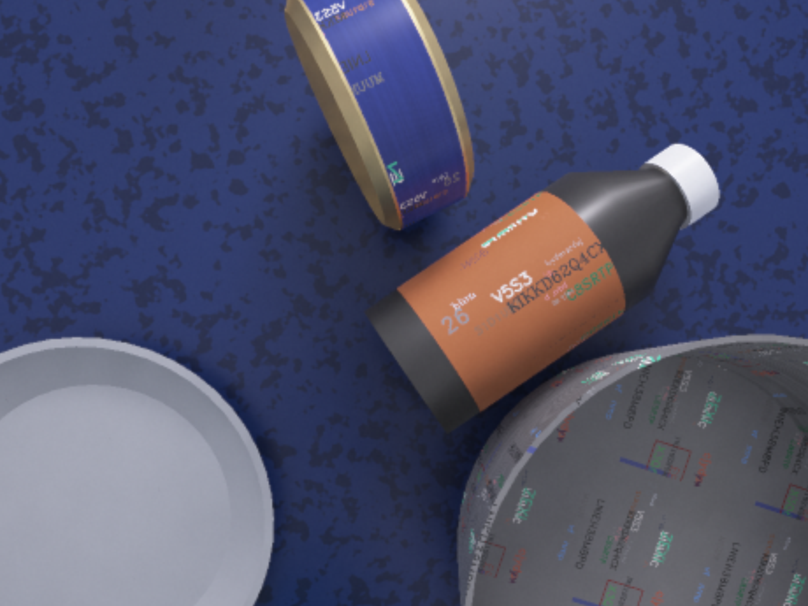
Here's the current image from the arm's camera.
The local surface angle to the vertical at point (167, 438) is 90°.
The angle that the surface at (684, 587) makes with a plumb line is 90°.
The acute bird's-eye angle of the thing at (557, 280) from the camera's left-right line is 34°.
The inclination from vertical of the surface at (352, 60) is 88°.
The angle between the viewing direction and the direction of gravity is 3°.
